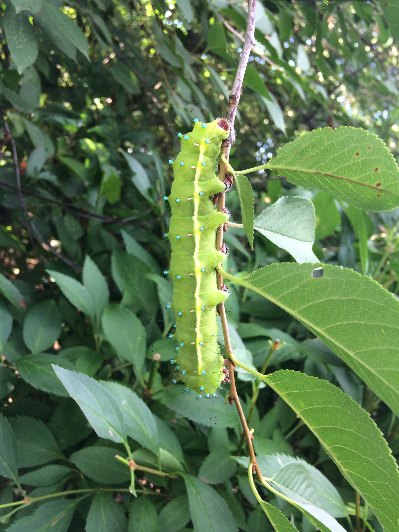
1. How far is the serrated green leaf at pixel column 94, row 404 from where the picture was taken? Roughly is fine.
Approximately 19 centimetres.
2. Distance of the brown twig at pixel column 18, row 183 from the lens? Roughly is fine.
33 centimetres from the camera.
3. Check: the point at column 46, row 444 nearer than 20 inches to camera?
Yes.
